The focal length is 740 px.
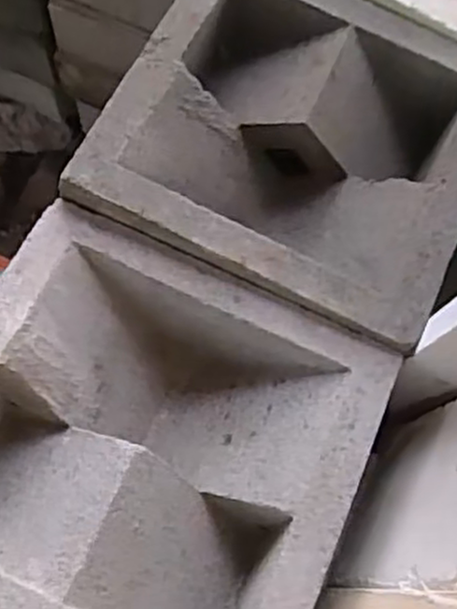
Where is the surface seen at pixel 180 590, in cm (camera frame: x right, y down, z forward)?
(-2.3, 13.8, 35.8)

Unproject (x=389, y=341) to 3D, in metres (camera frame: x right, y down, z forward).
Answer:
(0.080, 0.019, 0.380)

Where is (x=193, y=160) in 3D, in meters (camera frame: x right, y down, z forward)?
(-0.020, -0.083, 0.424)

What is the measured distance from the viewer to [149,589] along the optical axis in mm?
344

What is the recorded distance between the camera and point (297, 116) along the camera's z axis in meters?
0.427

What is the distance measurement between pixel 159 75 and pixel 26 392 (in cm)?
18.8

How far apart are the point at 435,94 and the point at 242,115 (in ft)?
0.387

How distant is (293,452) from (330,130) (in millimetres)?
190

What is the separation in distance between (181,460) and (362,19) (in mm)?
285

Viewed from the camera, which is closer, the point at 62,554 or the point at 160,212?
the point at 62,554

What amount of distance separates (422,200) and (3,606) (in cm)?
29.3

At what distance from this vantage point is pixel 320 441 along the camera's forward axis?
358mm

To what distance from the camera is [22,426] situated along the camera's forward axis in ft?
1.283

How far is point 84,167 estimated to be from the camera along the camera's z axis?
1.244 ft

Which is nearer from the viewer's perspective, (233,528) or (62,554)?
(62,554)

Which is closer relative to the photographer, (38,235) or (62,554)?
(62,554)

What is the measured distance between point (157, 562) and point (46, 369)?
108 millimetres

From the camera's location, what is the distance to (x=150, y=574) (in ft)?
1.135

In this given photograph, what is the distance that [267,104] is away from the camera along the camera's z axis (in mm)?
449

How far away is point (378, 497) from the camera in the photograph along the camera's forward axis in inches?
16.08

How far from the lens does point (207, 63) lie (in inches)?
19.41
